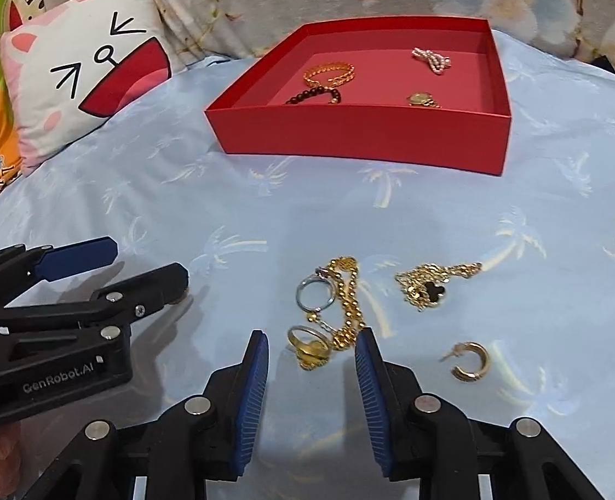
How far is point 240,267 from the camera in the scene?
19.4cm

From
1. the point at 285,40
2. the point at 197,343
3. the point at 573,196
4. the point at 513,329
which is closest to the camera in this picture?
the point at 513,329

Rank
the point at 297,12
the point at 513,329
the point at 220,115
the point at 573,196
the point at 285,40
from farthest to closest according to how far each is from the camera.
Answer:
1. the point at 297,12
2. the point at 285,40
3. the point at 220,115
4. the point at 573,196
5. the point at 513,329

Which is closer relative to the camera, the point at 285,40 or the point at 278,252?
the point at 278,252

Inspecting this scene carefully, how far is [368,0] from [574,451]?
1.801ft

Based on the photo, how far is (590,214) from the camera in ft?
0.55

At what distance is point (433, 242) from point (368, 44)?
1.085 ft

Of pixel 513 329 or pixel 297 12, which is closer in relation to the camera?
pixel 513 329

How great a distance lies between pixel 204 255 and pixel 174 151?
0.596 feet

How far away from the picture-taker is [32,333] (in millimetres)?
81

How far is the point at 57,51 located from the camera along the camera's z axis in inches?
15.79

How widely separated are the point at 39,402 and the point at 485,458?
0.13 meters

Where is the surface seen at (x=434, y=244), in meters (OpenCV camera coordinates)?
(0.070, -0.003, 0.179)

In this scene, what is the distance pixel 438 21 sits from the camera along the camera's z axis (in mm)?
317

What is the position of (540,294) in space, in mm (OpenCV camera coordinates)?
(118, 22, 142)

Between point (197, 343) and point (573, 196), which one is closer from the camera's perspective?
point (197, 343)

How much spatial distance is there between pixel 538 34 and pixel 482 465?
51.7cm

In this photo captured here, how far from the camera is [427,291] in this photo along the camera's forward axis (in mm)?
156

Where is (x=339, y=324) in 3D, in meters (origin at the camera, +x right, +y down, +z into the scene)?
(0.015, 0.035, 0.155)

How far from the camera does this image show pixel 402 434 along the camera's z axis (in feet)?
0.23

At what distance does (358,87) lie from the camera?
1.067ft

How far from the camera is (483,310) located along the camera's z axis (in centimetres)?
14.4

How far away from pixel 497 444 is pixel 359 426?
6.6cm
